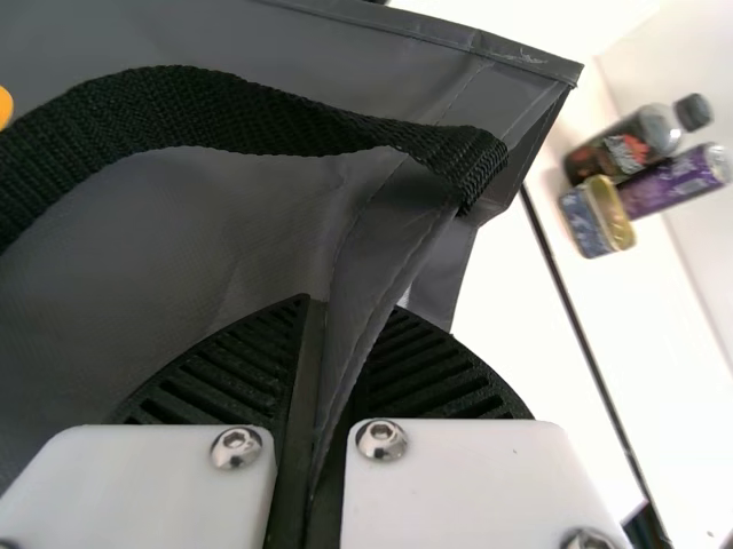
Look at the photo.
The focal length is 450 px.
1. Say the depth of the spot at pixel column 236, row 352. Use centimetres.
Approximately 9.8 cm.
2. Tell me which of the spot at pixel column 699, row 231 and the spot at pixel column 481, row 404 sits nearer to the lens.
The spot at pixel column 481, row 404, by the look of it.
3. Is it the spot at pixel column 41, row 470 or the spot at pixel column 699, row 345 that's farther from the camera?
I think the spot at pixel column 699, row 345.
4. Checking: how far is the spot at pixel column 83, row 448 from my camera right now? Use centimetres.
That's 6.7 cm.
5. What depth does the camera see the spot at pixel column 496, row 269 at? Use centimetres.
Depth: 48.0 cm.
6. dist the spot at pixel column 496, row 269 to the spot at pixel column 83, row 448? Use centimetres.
They're about 45.2 cm apart.
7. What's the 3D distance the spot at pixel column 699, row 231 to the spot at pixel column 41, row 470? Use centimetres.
Straight line: 79.3 cm.
